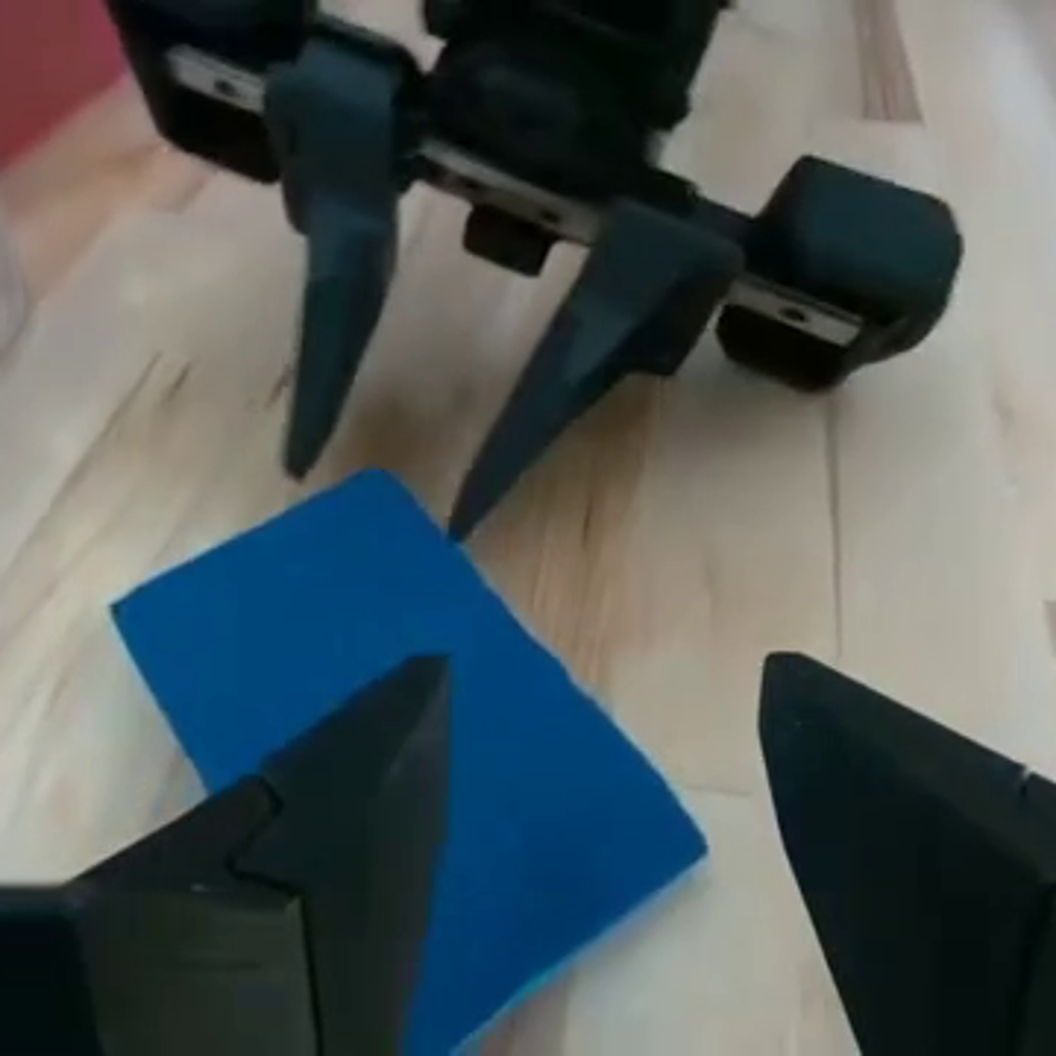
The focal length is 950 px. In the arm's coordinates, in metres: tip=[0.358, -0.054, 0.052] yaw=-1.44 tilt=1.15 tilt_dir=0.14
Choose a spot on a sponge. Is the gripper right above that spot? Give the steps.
Sponge: pixel (535, 761)
Spot straight below the gripper: (600, 902)
Error right in the picture ≈ -0.010 m
Error up in the picture ≈ 0.024 m
Picture right, in the arm's axes = (cos(yaw), sin(yaw)) = (cos(-1.44), sin(-1.44)) = (0.130, -0.991)
Picture up, in the arm's axes = (-sin(yaw), cos(yaw)) = (0.991, 0.130)
Move = error right × picture right + error up × picture up = -0.010 × (0.130, -0.991) + 0.024 × (0.991, 0.130) = (0.022, 0.013) m
Target = tip + move = (0.358, -0.054) + (0.022, 0.013) = (0.380, -0.041) m
Length of the move = √(0.022² + 0.013²) = 0.026 m
Lined up (within 0.02 m)? 0.026 ≥ 0.02, so no
